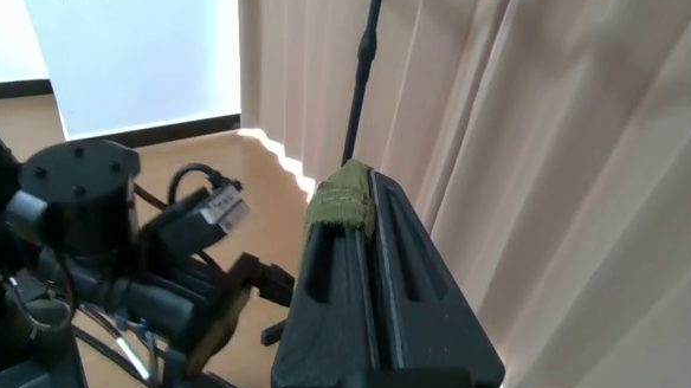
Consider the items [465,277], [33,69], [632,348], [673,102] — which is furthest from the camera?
[33,69]

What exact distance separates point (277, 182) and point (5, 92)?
1689 millimetres

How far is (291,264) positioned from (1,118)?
179.9 cm

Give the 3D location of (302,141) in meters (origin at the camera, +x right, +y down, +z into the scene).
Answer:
(-0.156, -0.188, 1.381)

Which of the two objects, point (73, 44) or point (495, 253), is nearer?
point (495, 253)

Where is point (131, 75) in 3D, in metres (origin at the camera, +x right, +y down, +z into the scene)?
(-0.910, -0.507, 1.595)

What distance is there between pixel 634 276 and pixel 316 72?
0.918 m

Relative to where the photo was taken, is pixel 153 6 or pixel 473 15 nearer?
pixel 473 15

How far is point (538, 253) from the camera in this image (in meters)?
0.837

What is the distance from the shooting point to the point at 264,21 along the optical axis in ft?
4.144

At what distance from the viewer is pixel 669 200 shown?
0.626m

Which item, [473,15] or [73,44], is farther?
[73,44]

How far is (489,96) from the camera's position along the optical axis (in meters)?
0.772

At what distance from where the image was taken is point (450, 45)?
80.4 cm

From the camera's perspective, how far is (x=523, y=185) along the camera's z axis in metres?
0.798

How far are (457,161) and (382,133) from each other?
24.4 cm

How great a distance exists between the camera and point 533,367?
0.955 meters

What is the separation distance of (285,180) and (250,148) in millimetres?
274

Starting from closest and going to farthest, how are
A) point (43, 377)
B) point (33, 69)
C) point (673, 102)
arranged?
1. point (43, 377)
2. point (673, 102)
3. point (33, 69)

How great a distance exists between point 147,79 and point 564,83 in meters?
1.611

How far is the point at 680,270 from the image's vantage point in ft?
2.136

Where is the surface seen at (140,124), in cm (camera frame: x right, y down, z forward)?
(-94.5, -31.8, 172.5)

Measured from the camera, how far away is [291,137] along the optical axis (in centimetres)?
144.0
